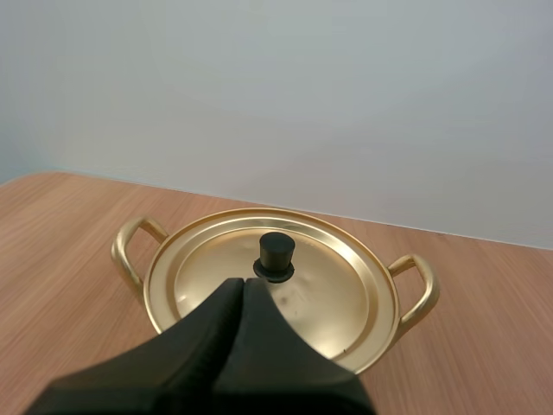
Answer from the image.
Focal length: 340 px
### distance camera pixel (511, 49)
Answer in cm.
33.5 cm

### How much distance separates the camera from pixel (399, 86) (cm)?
35.9 cm

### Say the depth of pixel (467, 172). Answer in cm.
40.3 cm

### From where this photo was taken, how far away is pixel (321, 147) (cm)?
40.1 cm

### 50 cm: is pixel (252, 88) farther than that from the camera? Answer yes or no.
no

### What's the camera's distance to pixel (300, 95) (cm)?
37.0 cm

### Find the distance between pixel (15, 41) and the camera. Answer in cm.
36.1 cm

